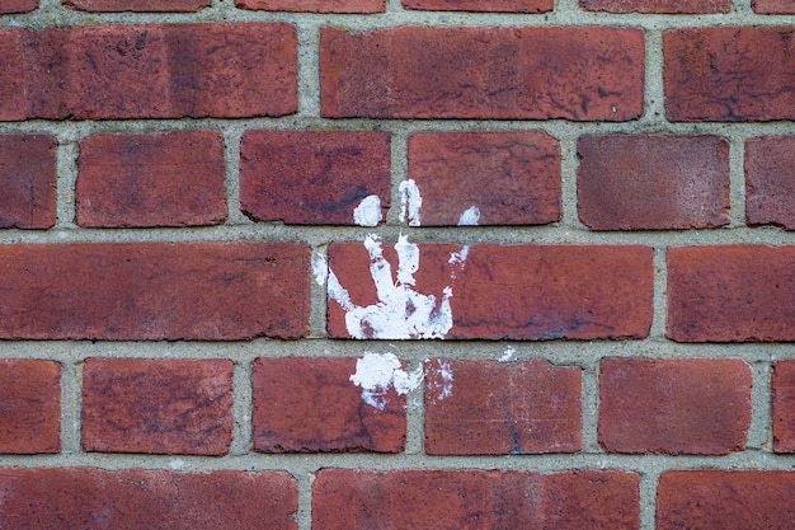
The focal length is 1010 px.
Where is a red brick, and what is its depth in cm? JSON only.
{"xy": [483, 73], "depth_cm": 67.5}
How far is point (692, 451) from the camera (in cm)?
67.5
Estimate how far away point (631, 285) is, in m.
0.67
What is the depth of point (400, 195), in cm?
67.4
